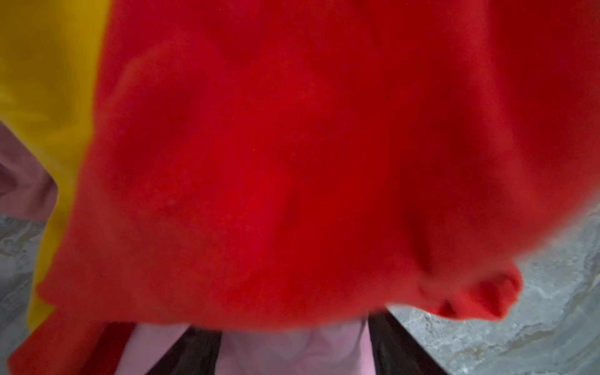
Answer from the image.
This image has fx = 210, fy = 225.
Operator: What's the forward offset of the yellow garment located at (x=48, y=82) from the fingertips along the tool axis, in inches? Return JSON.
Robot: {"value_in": 1}
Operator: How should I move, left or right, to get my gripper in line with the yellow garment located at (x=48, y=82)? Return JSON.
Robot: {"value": "left"}
